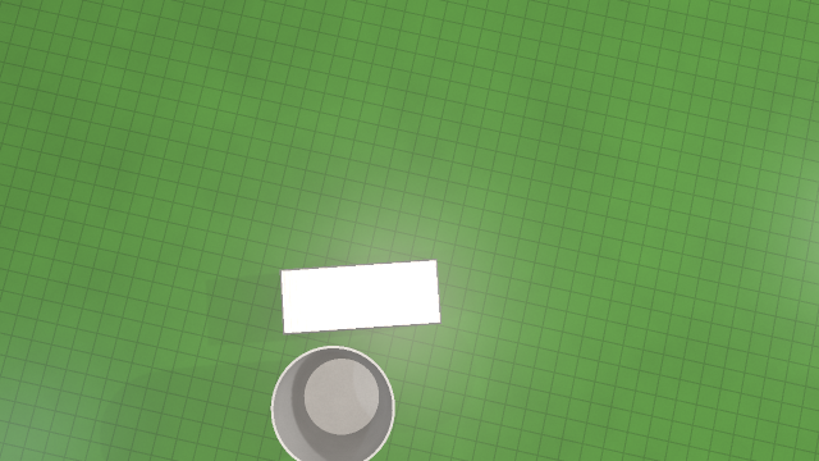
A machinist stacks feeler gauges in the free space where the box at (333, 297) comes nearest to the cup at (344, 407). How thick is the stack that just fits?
about 0.8 cm
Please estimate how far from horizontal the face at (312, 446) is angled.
about 80 deg
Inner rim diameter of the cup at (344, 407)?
about 4.8 cm
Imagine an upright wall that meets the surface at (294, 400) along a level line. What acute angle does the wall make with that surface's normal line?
about 79 deg
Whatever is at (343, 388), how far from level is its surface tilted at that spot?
about 0 deg
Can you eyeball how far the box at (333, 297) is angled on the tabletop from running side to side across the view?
about 4 deg
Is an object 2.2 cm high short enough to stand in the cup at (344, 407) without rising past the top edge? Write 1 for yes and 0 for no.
1
